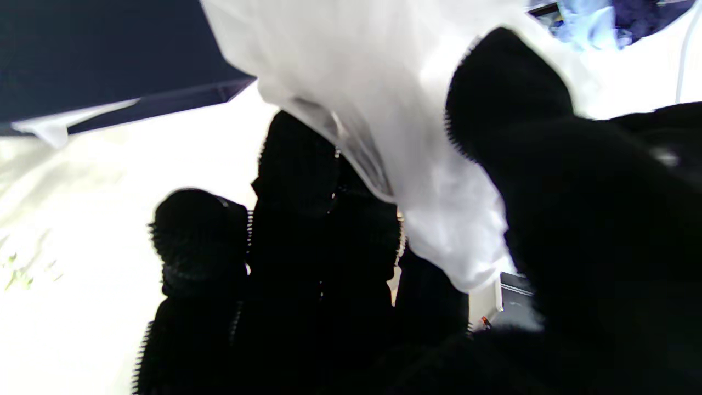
Range to the point at (65, 29)? No need to be exact. -> Looks like 118 millimeters.
Farther one, the point at (656, 334) or the point at (57, 168)? -> Probably the point at (57, 168).
depth of the point at (32, 243)
No need to be exact. -> The camera is 400 millimeters from the point at (32, 243).
Could you work out the distance between the point at (656, 334) and the point at (57, 168)? No need to be exact. -> Looks like 569 millimeters.
What's the distance between the point at (139, 258) and the point at (27, 226)? No need to be exact. -> The distance is about 142 millimeters.
